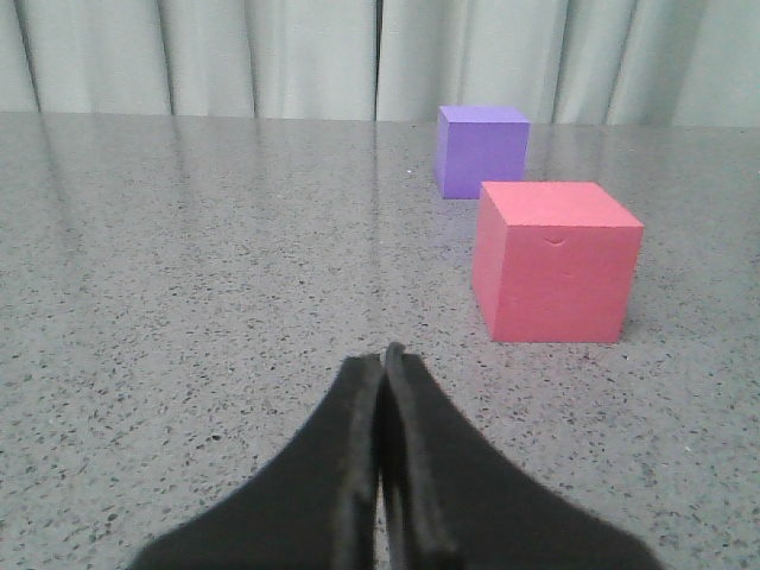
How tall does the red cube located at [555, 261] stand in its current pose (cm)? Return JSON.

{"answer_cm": 6.0}

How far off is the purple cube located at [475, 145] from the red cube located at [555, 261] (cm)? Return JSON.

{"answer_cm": 19.7}

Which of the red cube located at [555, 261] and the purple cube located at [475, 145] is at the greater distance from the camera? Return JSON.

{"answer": "purple cube"}

